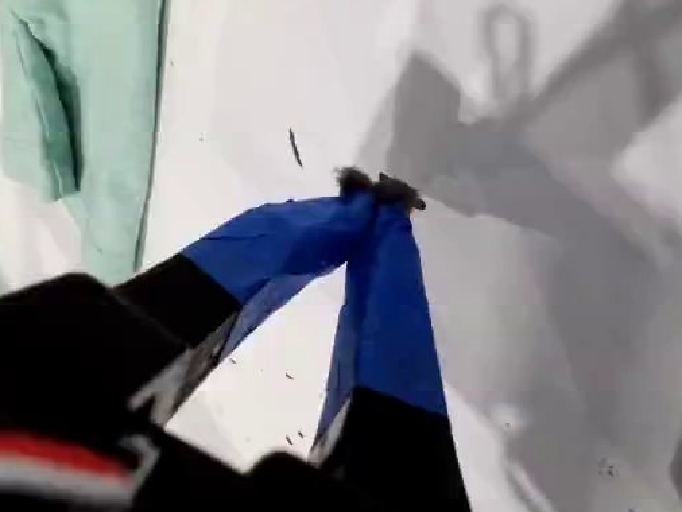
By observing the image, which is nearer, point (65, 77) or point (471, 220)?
point (471, 220)

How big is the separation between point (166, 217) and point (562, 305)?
174 millimetres

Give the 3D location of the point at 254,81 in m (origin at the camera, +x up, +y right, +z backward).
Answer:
(0.055, -0.027, -0.208)

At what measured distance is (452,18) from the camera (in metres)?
0.15

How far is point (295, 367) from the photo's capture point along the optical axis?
0.760ft

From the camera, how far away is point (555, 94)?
0.14 metres

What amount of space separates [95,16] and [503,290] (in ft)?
0.59

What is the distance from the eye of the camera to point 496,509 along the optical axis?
0.18m

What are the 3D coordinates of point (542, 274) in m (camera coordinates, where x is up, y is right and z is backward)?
(-0.004, 0.046, -0.151)

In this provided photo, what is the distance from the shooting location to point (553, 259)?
0.15 metres

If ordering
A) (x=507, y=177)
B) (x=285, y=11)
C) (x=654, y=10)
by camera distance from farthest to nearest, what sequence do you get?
(x=285, y=11), (x=507, y=177), (x=654, y=10)

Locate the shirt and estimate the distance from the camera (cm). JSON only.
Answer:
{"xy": [80, 74], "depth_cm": 26.9}

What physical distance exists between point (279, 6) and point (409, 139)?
0.06m

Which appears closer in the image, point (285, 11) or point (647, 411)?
point (647, 411)

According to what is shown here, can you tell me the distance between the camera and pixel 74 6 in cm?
25.0

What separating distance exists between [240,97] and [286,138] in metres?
0.02

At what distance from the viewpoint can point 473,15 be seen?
14.7cm

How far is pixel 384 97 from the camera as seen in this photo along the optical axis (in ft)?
0.56
